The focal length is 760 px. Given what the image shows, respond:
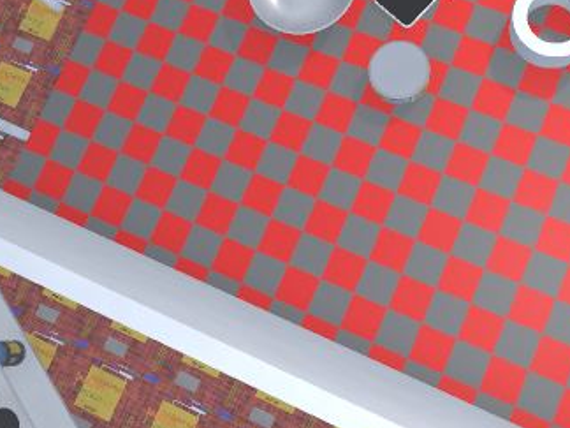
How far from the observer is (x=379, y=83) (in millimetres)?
1034

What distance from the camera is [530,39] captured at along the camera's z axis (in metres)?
0.989

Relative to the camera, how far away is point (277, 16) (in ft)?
3.602

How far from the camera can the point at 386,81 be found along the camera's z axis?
1033 mm

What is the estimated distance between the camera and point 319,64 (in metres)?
1.091

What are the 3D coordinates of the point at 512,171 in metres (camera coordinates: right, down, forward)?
(0.310, -0.057, 1.018)

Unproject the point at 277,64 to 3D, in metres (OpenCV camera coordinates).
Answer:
(-0.011, -0.218, 1.103)

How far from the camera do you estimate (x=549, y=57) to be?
38.76 inches

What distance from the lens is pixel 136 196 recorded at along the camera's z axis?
3.665 ft

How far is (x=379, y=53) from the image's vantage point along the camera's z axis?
1.040m

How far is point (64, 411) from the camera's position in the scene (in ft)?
6.620
